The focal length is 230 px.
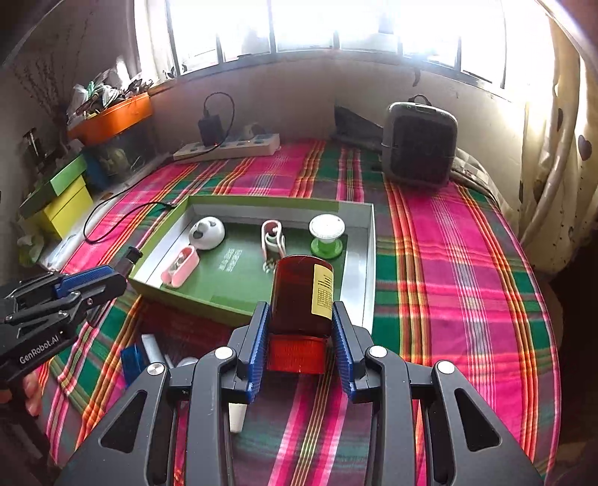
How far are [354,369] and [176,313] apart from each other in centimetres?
19.2

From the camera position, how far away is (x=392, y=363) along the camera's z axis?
7.0 cm

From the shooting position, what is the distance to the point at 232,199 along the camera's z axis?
274mm

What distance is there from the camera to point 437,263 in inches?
8.67

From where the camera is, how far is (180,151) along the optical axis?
474 mm

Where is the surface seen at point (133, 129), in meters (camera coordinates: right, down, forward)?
(-0.448, -0.330, 0.442)

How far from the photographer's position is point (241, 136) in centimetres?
47.3

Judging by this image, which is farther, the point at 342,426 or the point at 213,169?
the point at 213,169

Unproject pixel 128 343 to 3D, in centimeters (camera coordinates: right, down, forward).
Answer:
(-17.4, 9.5, 17.6)

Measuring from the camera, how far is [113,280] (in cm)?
13.2

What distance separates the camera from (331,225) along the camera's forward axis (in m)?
0.219

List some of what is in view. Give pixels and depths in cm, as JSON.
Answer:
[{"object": "red bottle", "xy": [302, 294], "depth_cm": 10.4}]

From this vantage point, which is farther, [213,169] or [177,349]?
[213,169]

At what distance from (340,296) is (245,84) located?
1.683ft

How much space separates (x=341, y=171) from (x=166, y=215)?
0.300 meters

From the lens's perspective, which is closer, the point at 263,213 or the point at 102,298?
the point at 102,298

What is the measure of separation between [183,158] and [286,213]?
0.364 metres

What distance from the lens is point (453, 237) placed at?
0.804 ft
